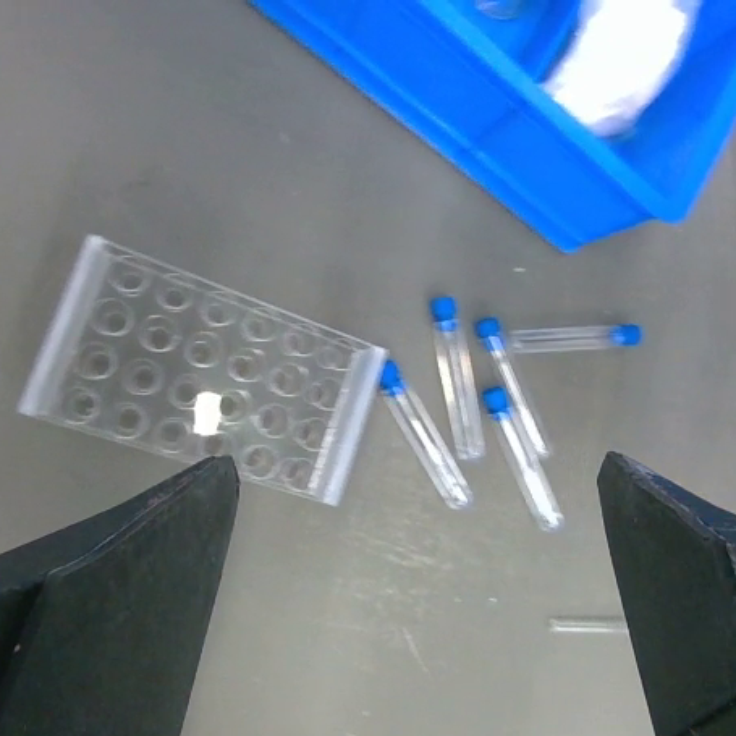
The lateral move that lines the hand up with the blue plastic bin at pixel (455, 71) is 17 mm right.
The off-center distance of the blue cap at pixel (626, 335) from the gripper centerline is 124 mm right.
In camera coordinates, the blue plastic bin at pixel (455, 71) has a depth of 281 mm.
